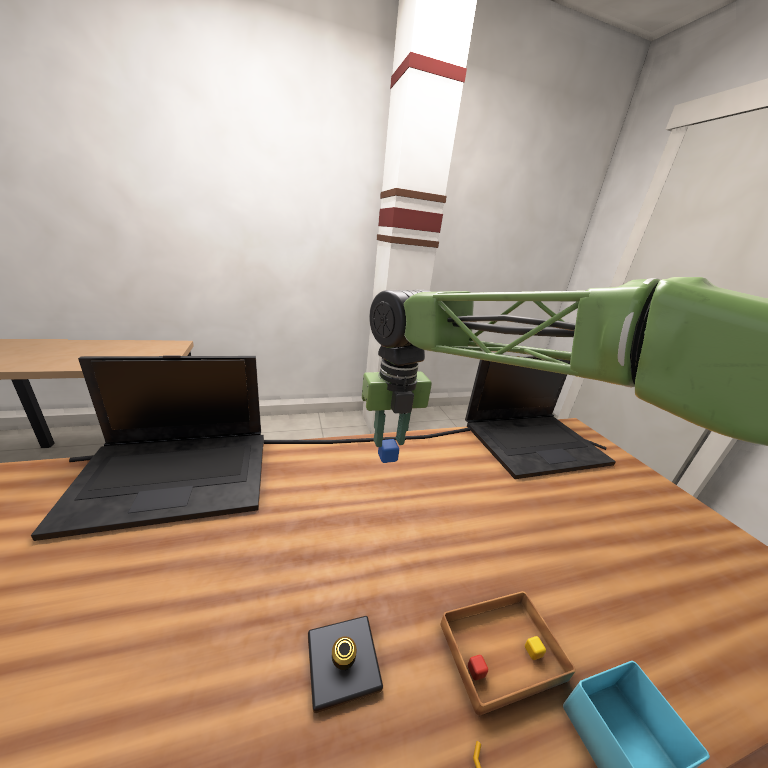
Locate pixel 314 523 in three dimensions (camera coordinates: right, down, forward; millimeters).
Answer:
(-201, 403, 921)

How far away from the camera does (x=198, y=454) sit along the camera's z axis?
1.090 metres

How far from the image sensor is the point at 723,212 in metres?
1.867

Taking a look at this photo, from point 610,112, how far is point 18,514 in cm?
407.2

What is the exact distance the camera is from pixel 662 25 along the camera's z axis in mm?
2203

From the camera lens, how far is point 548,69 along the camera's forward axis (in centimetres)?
226.6

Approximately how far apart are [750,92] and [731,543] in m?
2.407

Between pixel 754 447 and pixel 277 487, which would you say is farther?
pixel 754 447

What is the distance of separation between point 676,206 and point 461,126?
1530 mm

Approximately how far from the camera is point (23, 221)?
6.110 feet

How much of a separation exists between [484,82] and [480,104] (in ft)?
0.390

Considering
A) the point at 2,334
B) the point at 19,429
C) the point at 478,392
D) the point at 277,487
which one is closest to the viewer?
the point at 277,487

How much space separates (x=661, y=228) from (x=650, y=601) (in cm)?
243.3

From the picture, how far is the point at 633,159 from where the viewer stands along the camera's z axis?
251.5 centimetres

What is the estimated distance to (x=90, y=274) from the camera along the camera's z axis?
2.056m

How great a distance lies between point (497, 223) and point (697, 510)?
2350 mm

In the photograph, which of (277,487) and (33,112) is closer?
(277,487)

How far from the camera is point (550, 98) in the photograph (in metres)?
2.352

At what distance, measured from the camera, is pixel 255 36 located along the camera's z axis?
1.795 m

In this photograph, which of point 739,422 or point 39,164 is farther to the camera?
point 39,164

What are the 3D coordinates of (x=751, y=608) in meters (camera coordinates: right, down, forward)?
(0.953, 0.582, 0.827)

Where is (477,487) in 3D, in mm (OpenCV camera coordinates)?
(331, 366, 1128)

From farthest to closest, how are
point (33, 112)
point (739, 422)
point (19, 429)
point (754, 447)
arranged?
1. point (19, 429)
2. point (754, 447)
3. point (33, 112)
4. point (739, 422)
